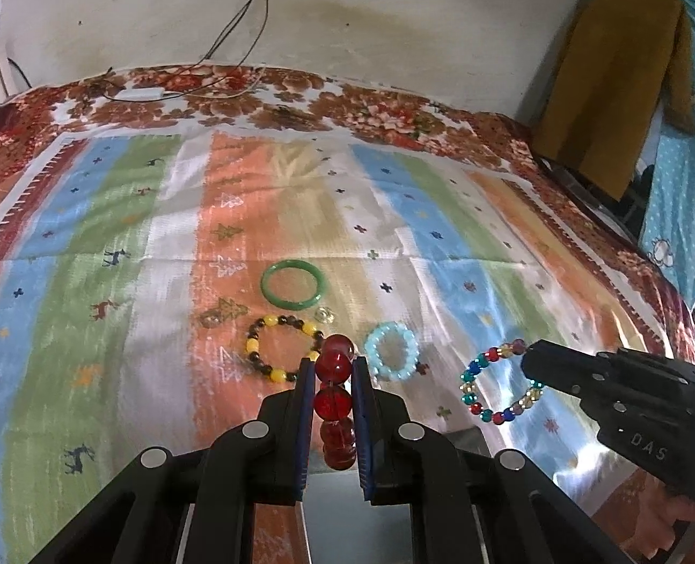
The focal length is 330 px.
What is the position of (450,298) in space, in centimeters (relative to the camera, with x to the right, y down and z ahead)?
(14.1, 2.2, 43.7)

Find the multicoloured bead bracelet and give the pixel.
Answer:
(501, 383)

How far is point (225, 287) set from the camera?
1.149ft

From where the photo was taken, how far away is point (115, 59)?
662 mm

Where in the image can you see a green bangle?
(293,284)

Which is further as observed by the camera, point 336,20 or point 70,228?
point 336,20

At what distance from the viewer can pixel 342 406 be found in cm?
10.8

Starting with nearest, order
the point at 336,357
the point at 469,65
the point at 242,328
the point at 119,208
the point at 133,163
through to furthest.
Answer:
1. the point at 336,357
2. the point at 242,328
3. the point at 119,208
4. the point at 133,163
5. the point at 469,65

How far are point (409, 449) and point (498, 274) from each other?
20.27 inches

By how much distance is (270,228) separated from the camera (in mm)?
443

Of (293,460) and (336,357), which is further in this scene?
(336,357)

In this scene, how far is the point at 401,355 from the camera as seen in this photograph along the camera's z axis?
34.6cm

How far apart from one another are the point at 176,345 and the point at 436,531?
292mm

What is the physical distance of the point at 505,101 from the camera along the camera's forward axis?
115.0 cm

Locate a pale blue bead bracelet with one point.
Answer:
(391, 352)

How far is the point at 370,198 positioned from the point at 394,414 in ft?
1.696

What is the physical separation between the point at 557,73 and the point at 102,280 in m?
1.480

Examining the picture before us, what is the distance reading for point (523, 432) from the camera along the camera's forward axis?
30.3 cm

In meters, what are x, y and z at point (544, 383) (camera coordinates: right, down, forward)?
(0.111, 0.055, 0.154)

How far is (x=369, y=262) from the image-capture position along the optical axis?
0.440 meters

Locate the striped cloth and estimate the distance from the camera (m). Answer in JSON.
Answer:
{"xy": [74, 268], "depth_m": 0.294}

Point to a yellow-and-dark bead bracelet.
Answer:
(281, 351)
